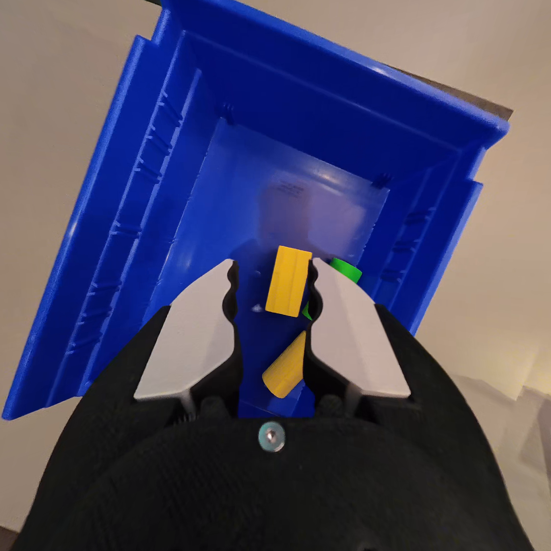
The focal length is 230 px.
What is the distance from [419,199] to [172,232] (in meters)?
0.220

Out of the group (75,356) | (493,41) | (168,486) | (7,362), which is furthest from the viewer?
(7,362)

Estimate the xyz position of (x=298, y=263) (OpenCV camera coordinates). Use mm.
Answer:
(19, -10, 191)

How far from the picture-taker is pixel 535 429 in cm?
27.9

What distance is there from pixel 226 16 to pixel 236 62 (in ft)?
0.087

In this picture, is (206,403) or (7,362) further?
(7,362)

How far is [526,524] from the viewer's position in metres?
0.288

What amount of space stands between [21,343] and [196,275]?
0.665 ft

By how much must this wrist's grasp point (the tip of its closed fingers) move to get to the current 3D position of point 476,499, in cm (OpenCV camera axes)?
(4.0, 5.0, -10.1)

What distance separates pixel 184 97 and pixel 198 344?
0.190m

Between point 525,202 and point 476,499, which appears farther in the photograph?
point 525,202

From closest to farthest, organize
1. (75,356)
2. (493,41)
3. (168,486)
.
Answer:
(168,486), (75,356), (493,41)

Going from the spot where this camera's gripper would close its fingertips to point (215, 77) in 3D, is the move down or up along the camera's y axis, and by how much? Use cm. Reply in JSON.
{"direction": "up", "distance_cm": 14.6}

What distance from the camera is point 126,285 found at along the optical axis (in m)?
0.195

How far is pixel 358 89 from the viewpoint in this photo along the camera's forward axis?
143 millimetres

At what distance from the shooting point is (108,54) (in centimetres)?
22.5

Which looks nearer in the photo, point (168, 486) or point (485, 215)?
point (168, 486)

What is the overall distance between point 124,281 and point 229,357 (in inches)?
6.43

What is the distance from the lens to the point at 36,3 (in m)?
0.222

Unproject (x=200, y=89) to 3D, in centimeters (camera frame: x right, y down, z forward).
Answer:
(-6.0, -14.8, 18.4)

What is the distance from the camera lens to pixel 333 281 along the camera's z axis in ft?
0.354

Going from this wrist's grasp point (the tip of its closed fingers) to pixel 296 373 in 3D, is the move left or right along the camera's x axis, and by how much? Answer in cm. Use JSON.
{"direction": "right", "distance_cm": 2.1}

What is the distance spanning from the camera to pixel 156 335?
80 mm

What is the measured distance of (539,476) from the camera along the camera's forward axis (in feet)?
0.929

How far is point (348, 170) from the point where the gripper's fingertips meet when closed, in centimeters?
14.7

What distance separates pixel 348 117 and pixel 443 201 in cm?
8.8

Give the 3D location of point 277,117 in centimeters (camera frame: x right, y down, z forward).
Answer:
(0.1, -13.4, 19.6)
